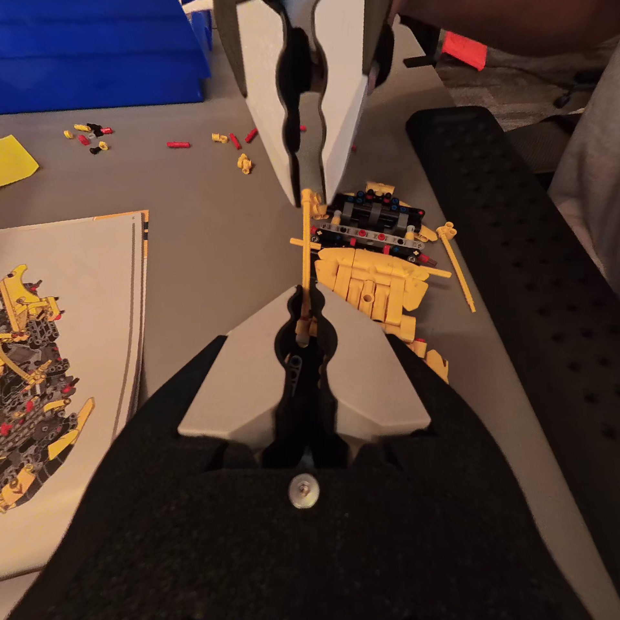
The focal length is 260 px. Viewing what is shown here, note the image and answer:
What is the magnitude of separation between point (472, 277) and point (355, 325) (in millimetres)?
190

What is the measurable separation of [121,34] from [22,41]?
0.301 ft

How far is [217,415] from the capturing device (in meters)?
0.07

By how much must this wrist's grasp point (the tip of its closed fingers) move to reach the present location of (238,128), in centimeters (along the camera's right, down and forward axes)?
(-8.4, -20.0, 15.4)

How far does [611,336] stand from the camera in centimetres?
19.2

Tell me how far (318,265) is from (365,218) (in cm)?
9.5

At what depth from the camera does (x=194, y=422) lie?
6.6cm

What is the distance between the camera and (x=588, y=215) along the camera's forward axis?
23.5cm

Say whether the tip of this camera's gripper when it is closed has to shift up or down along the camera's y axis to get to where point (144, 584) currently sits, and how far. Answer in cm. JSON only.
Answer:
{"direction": "down", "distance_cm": 5.6}

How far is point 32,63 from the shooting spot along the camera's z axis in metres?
0.27

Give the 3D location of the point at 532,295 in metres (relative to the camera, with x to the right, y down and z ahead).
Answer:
(0.176, -0.011, 0.205)

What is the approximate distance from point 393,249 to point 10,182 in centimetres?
38.0

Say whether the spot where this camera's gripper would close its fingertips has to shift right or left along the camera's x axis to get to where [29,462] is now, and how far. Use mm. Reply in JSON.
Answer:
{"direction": "left", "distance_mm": 166}

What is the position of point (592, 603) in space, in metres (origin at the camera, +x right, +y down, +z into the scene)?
(0.162, 0.167, 0.149)

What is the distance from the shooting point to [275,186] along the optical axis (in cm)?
27.2

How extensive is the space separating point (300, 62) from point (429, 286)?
0.607 feet

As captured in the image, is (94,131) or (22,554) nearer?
(22,554)

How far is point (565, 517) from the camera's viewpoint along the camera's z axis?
164 millimetres

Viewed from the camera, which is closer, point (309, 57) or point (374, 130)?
point (309, 57)

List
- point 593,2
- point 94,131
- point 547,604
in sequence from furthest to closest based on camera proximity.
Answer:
point 94,131
point 593,2
point 547,604

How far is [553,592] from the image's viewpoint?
4.1 cm

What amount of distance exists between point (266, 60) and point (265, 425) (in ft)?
0.60

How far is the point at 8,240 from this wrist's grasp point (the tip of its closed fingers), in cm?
28.8

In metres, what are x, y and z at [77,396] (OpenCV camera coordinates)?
(-0.159, 0.059, 0.177)

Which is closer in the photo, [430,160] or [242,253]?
[242,253]

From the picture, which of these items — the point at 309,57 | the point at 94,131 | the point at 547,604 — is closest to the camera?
the point at 547,604

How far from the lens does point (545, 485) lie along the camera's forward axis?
0.17 m
